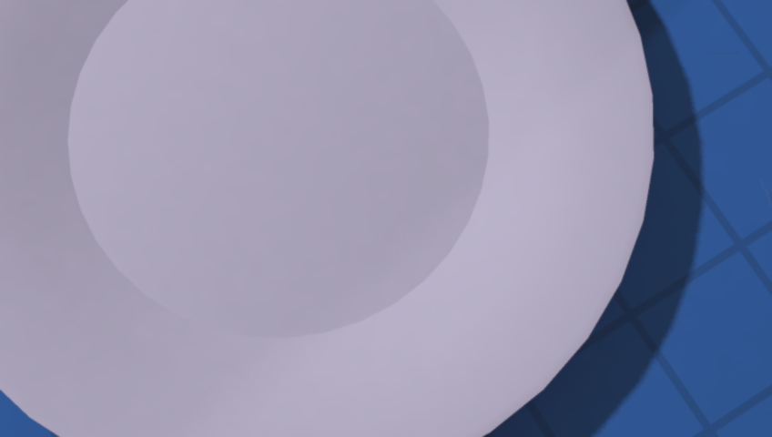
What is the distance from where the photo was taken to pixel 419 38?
48.1 centimetres

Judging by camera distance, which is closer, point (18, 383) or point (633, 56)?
point (18, 383)

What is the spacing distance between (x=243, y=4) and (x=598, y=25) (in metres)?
0.12

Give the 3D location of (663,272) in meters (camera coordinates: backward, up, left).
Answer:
(-0.466, -0.017, -0.089)

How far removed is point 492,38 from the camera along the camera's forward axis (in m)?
0.48

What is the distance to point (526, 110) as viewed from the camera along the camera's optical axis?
0.47 metres

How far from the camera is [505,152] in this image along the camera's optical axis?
1.540 feet

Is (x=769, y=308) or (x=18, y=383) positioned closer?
(x=18, y=383)

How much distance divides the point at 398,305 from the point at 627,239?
74 millimetres

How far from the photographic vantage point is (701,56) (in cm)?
48.6

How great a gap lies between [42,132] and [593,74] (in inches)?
6.99

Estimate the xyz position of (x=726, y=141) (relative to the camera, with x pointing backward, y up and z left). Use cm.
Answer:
(-47.8, 2.5, -11.2)

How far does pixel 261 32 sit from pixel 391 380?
0.12 m

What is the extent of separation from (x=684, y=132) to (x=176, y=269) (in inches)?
6.74

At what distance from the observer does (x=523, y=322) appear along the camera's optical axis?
446 millimetres

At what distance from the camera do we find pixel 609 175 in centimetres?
45.6

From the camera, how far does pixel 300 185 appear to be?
467 mm

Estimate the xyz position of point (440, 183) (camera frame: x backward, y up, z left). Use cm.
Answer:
(-46.8, 1.1, -1.7)

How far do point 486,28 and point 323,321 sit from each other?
111 millimetres

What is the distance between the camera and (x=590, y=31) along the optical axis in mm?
469
